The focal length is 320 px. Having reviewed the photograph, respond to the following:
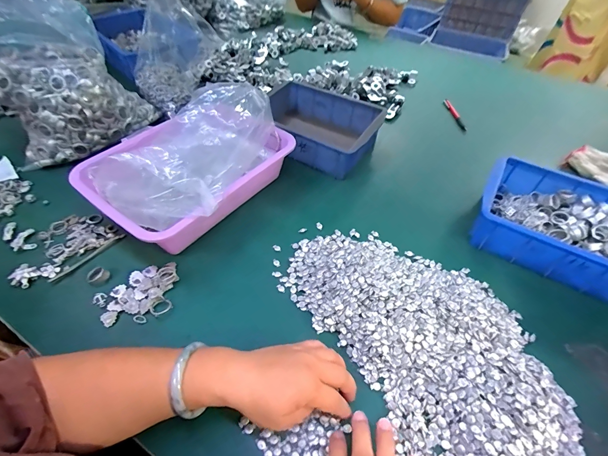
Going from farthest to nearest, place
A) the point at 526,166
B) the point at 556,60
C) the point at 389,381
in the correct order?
the point at 556,60 → the point at 526,166 → the point at 389,381

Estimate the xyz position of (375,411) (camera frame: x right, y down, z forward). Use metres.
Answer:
(0.079, 0.200, 0.347)

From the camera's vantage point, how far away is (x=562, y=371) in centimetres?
38.0

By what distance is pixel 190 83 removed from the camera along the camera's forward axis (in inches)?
28.35

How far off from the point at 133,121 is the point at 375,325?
0.576 metres

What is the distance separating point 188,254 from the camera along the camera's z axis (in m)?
0.476

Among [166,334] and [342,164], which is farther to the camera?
[342,164]

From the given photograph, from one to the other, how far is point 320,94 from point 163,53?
39.4cm

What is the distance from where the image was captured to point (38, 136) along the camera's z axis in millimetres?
548

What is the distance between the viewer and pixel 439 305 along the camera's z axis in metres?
0.401

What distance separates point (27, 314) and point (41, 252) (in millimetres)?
97

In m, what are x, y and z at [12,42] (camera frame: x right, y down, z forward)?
(-0.431, -0.275, 0.471)

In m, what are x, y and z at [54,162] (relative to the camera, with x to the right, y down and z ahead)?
(-0.449, -0.118, 0.572)

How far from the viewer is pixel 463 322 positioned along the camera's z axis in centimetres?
39.1

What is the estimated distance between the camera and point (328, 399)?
0.305m

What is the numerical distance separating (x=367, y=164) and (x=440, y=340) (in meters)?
0.368

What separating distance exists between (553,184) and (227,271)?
1.797ft

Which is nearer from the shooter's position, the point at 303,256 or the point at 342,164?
the point at 303,256

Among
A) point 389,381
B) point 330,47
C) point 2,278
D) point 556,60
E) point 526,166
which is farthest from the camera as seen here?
point 556,60

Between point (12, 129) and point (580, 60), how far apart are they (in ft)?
8.147

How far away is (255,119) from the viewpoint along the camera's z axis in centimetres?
50.0

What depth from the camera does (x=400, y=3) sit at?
1158 millimetres

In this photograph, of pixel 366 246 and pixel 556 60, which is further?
pixel 556 60
